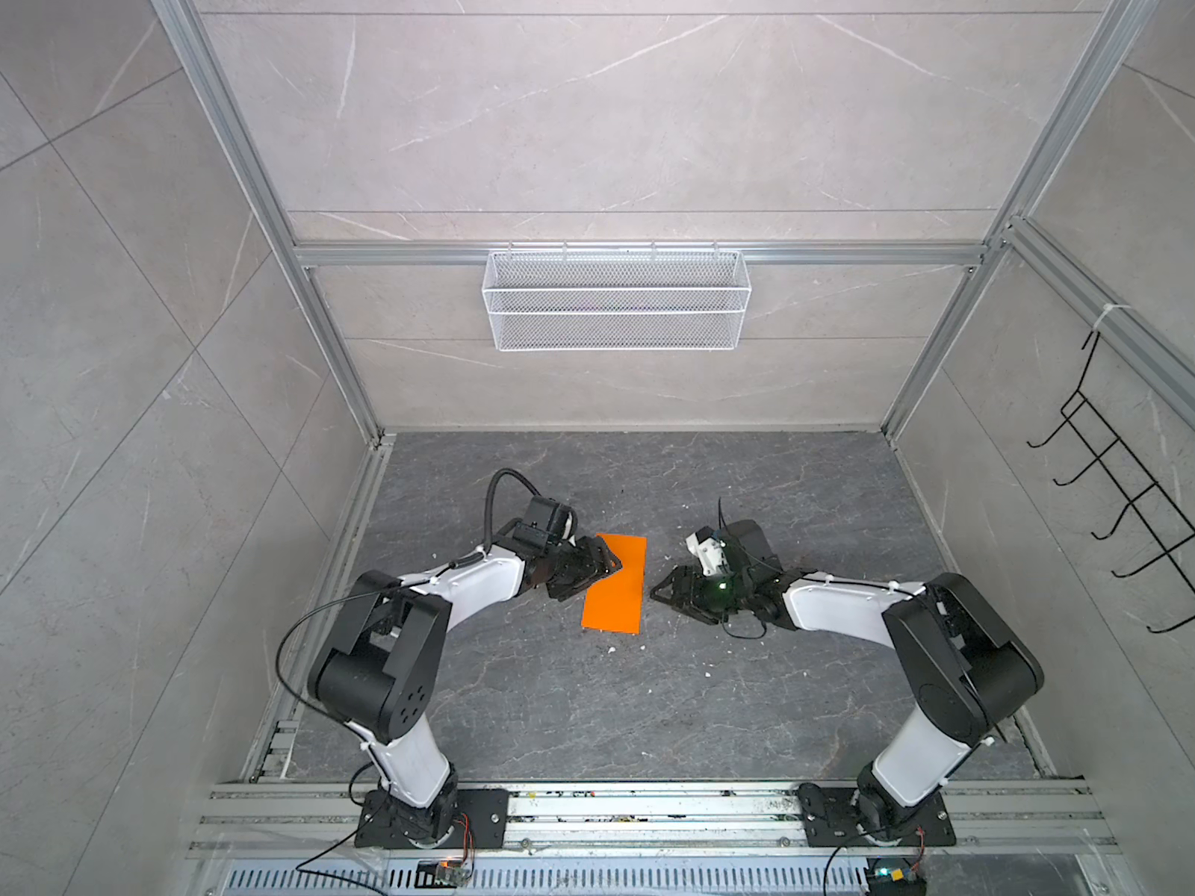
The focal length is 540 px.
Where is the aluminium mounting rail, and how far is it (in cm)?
(264, 816), 76.3 cm
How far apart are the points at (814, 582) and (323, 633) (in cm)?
80.9
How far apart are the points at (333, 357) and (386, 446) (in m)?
0.238
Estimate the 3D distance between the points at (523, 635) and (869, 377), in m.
0.892
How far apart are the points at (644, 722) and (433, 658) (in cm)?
44.9
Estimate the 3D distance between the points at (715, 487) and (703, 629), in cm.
31.9
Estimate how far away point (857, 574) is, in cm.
100.0
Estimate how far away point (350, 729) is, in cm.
50.8
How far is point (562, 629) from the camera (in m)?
0.931
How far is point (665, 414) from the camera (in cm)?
124.3
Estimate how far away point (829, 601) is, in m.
0.619
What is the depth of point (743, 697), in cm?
85.9
